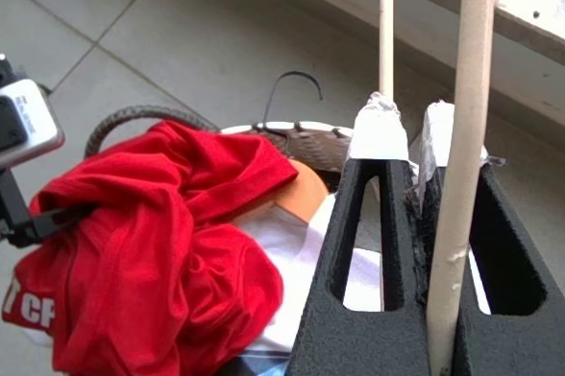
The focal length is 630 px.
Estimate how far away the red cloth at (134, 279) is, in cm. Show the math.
Actual span ≈ 23.8 cm
Opposite edges: (55, 368), (261, 138)
Apparent span = √((261 − 55)² + (368 − 138)²) = 309 px
Distance = focal length × actual span ÷ apparent span = 630 × 23.8 ÷ 309 = 48.5 cm
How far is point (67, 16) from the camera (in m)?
1.184
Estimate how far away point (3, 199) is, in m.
0.380
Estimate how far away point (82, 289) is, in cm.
45.0
